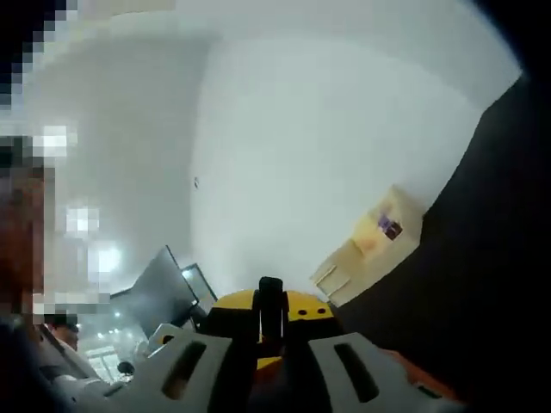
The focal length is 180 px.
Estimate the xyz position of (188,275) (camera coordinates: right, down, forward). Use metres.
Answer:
(-1.397, 1.159, 2.611)

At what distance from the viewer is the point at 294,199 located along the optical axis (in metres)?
0.82

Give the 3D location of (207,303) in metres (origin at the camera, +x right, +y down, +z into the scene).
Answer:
(-1.020, 1.496, 2.360)

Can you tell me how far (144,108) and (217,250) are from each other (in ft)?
5.05

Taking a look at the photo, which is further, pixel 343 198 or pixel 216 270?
pixel 216 270

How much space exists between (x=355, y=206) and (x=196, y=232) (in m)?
2.02

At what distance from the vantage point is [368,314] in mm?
254

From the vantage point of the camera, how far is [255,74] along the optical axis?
76.9cm

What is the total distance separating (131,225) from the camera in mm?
1678

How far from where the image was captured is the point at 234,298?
89 millimetres

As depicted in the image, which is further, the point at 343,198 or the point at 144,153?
the point at 144,153

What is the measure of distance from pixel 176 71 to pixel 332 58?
4.427 feet

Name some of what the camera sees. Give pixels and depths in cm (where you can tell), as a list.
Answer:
- black table [482, 284]
- drawer box [370, 245]: 49.3 cm
- dark tilted screen [164, 293]: 76.4 cm

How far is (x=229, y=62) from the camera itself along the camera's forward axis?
88.5cm

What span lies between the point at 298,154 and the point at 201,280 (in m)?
2.64

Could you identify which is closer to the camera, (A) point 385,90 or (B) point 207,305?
(A) point 385,90

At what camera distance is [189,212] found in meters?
2.17

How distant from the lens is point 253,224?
112.2cm
